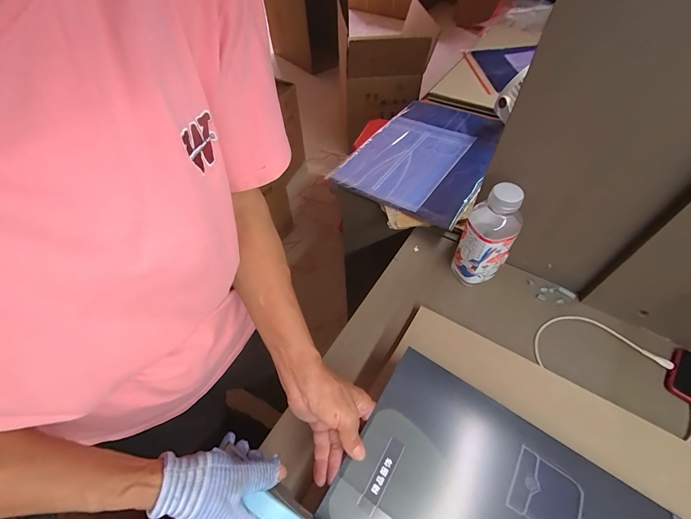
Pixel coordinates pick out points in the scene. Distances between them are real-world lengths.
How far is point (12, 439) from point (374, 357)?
38.9cm

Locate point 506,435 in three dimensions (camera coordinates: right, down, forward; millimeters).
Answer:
(183, 201, 360)

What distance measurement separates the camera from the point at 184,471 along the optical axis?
0.925 feet

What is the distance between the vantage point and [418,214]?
0.612m

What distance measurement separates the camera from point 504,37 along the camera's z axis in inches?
53.40

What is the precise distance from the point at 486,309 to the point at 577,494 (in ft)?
0.799

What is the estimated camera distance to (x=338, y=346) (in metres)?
0.483

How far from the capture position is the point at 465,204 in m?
0.616

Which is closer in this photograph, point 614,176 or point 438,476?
point 438,476

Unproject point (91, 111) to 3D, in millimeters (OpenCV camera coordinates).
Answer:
(-122, -71, 151)

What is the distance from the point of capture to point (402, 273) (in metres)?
0.566

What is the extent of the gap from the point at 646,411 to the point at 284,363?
48.2cm

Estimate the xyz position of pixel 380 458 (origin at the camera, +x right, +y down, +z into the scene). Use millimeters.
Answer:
(39, 218, 346)

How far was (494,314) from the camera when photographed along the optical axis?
0.504 meters

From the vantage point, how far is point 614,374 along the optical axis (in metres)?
0.453

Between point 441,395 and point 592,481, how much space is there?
174mm

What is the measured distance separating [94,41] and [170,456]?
1.039ft

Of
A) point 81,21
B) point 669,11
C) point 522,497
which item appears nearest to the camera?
point 81,21

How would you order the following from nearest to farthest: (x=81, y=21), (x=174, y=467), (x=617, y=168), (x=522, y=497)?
1. (x=81, y=21)
2. (x=174, y=467)
3. (x=522, y=497)
4. (x=617, y=168)

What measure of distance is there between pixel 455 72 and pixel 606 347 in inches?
35.61

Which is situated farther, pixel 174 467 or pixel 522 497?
pixel 522 497

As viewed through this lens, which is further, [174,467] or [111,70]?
[174,467]

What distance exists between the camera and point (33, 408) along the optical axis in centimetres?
20.4
